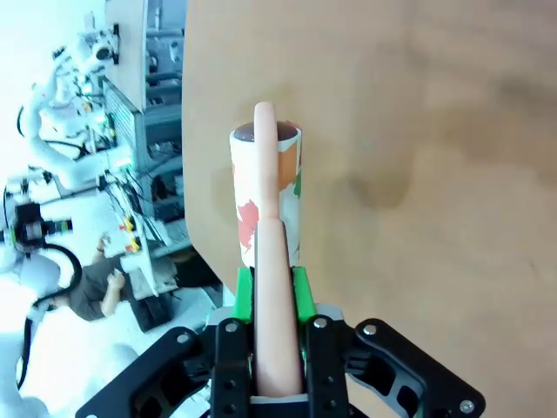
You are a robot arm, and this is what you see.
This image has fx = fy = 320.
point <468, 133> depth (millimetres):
184
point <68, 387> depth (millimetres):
2179
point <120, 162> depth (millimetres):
1415
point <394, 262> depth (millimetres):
269
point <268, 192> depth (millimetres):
164
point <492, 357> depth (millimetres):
203
